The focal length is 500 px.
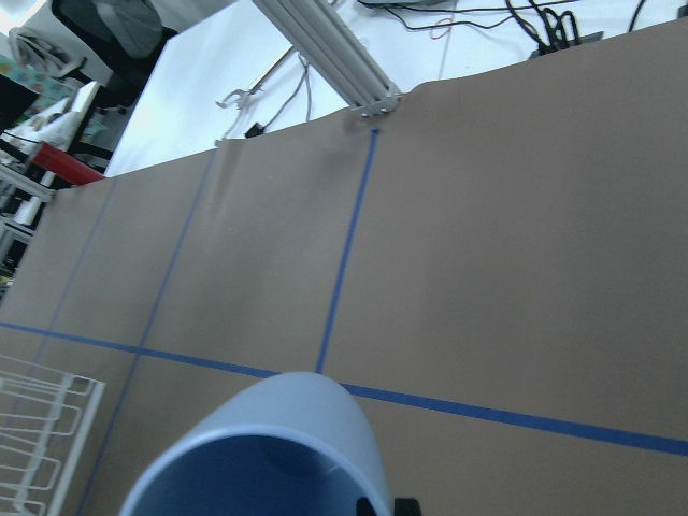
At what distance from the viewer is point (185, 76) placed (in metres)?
1.376

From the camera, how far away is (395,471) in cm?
47.1

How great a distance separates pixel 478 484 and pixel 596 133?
1.144ft

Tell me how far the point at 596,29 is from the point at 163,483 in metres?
0.668

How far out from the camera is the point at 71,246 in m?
1.208

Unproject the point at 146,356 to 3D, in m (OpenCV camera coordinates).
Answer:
(-0.321, 0.163, 0.806)

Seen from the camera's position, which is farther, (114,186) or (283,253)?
(114,186)

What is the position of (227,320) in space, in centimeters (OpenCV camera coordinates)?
(-17.1, 9.5, 72.8)

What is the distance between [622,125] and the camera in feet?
1.557

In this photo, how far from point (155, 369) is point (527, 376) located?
577mm

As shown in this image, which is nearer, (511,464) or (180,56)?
(511,464)

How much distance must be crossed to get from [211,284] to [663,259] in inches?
24.06

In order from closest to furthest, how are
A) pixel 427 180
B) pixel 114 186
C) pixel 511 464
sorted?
pixel 511 464
pixel 427 180
pixel 114 186

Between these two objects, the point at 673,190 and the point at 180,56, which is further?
the point at 180,56

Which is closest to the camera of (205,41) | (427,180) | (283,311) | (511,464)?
(511,464)

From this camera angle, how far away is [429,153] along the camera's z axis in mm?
626

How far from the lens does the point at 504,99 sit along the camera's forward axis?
0.584 meters

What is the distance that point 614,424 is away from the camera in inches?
14.76

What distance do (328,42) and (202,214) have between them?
1.397 feet

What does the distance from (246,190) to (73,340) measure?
0.491 metres

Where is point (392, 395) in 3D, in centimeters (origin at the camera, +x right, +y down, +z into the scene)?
(4.9, 14.1, 50.4)

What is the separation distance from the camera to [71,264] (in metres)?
1.160

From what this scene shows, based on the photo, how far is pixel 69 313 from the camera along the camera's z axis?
1059 mm
